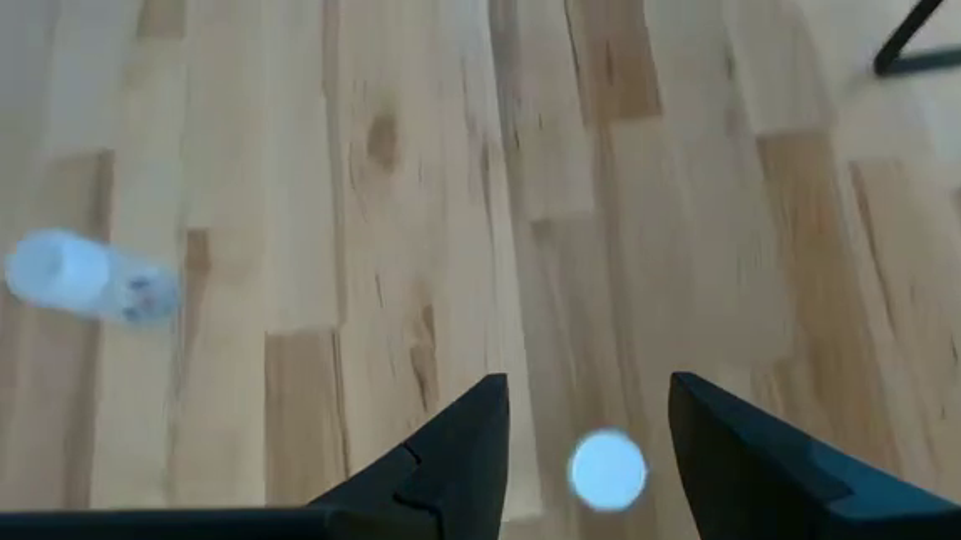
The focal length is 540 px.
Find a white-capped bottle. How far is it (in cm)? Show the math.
Position in the image: (72, 275)
Edges: (85, 314), (101, 243)
Span in pixels = √((101 - 85)² + (314 - 243)²) = 73 px
Actual span ≈ 3.3 cm
Depth = focal length · actual span / span in pixels = 540 · 3.3 / 73 = 24.4 cm
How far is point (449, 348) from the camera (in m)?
0.266
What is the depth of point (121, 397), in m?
0.269
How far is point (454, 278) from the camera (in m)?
0.274
